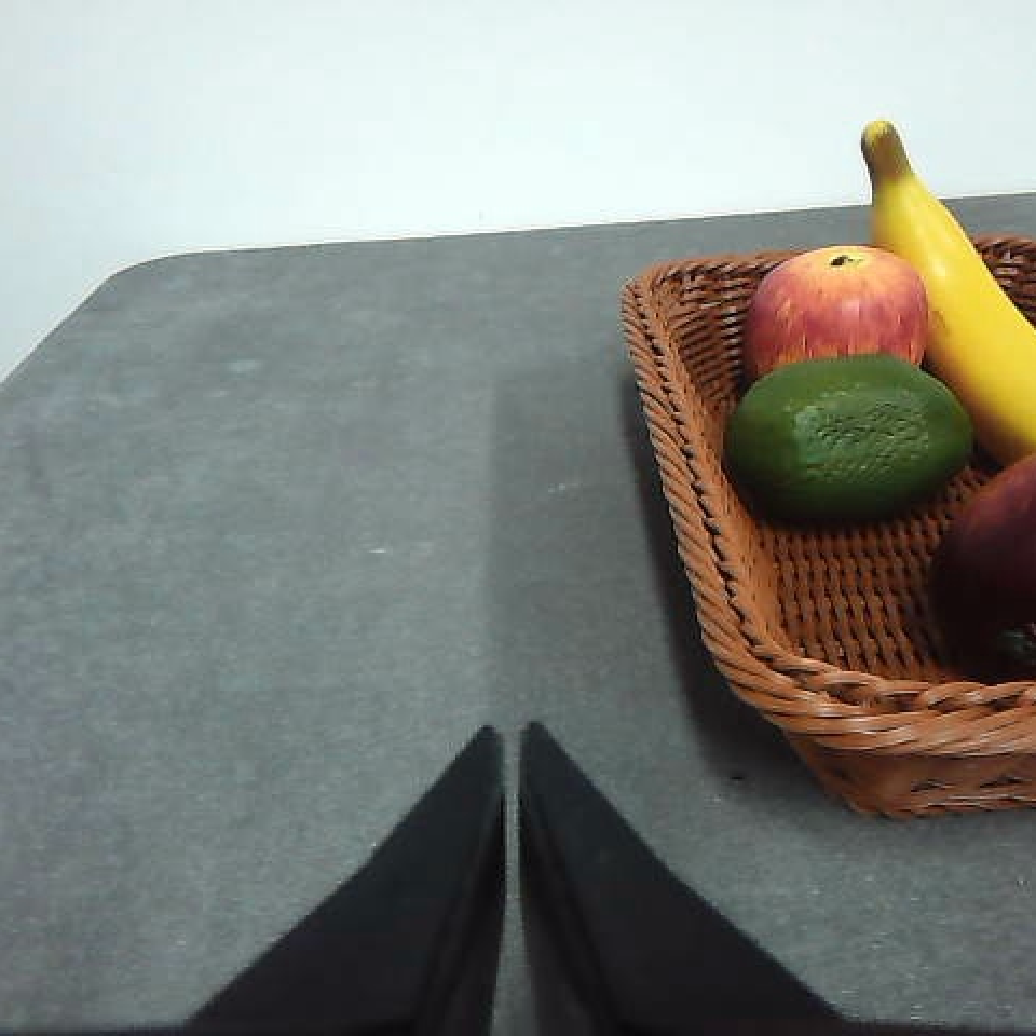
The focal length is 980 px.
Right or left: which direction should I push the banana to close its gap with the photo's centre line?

Left.

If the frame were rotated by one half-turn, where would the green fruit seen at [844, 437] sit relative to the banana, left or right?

Right.

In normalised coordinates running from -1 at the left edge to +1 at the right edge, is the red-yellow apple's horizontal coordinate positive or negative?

Positive.

